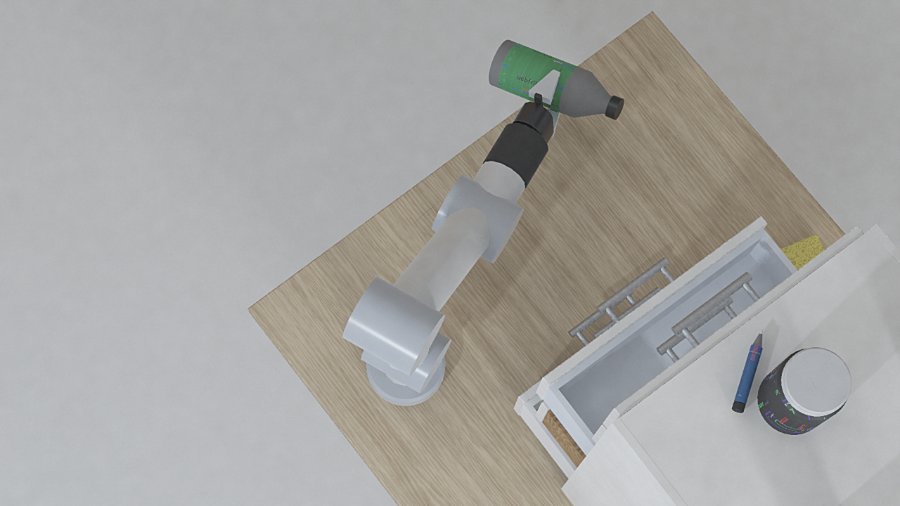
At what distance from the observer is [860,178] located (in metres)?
3.227

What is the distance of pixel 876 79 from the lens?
10.763 feet

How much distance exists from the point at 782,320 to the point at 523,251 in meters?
0.640

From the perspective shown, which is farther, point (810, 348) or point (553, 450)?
point (553, 450)

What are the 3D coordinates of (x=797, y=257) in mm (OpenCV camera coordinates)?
(484, 6, 2352)

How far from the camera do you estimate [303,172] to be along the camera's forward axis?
10.480ft

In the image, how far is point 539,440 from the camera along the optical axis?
7.539 ft

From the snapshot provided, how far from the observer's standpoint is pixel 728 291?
185.5cm

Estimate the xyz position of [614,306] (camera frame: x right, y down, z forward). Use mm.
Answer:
(224, 72, 2299)

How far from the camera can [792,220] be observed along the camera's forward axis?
94.61 inches

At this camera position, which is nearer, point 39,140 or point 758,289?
point 758,289

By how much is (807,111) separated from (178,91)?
47.59 inches

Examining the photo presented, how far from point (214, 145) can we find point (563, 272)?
3.457ft

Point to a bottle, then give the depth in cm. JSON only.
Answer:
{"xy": [570, 88], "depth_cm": 221.0}

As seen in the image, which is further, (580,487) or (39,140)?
(39,140)

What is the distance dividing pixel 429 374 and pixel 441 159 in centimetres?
107.7

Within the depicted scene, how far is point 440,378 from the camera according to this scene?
7.526 ft

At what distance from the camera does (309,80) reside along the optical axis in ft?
10.638
